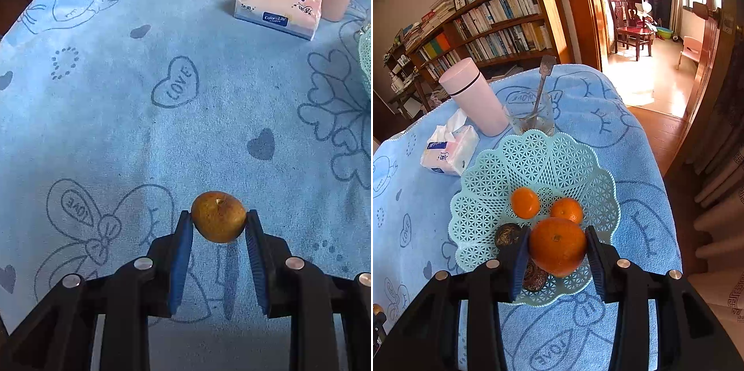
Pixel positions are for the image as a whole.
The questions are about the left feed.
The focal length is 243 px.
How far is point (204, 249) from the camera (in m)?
0.211
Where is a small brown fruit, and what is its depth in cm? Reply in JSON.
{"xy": [219, 217], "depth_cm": 11.3}
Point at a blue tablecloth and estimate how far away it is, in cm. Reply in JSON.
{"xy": [182, 131], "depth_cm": 26.1}
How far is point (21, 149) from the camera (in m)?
0.230
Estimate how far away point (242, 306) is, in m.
0.188
